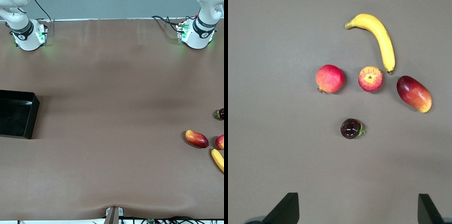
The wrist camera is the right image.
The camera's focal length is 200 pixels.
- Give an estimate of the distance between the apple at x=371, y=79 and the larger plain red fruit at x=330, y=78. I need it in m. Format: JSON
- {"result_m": 0.111}
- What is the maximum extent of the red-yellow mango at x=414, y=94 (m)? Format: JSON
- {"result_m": 0.120}
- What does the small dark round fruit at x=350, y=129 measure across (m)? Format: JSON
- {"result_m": 0.066}
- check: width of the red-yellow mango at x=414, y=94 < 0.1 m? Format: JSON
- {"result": true}
